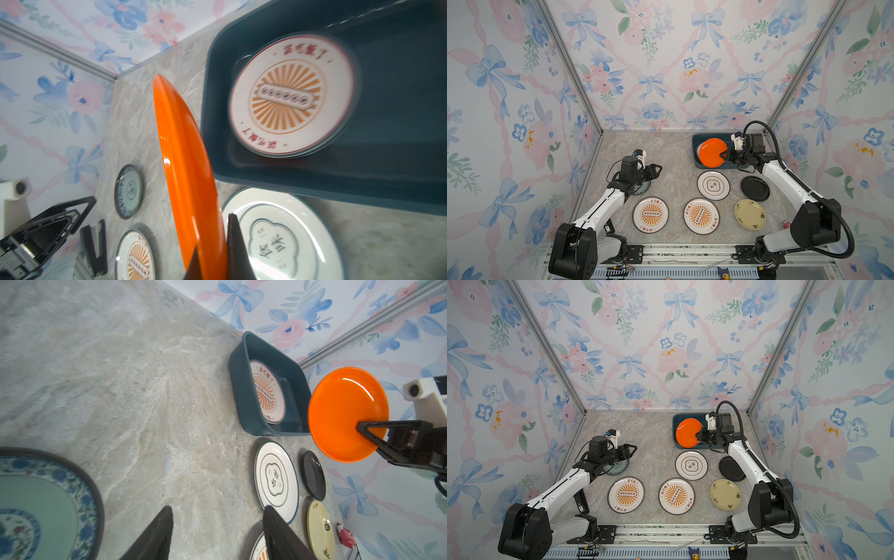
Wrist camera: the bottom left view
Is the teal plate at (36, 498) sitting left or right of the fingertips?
Left

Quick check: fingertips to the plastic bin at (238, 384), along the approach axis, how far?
Approximately 30 cm

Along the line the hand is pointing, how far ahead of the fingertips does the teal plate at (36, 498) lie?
Approximately 4 cm

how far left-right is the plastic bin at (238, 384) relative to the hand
Right by 4 cm

